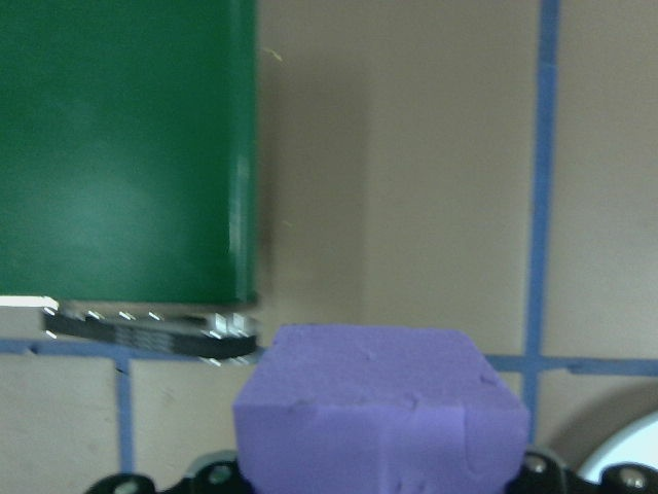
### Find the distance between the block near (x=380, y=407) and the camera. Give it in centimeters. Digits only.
10.6

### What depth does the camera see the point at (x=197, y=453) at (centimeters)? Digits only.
29.7

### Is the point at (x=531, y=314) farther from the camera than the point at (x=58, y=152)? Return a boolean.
true

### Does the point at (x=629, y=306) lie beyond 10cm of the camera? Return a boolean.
true

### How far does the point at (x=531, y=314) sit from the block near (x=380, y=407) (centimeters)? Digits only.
18.9

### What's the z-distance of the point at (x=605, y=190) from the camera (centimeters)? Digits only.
25.5

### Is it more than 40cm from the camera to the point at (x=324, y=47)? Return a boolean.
false

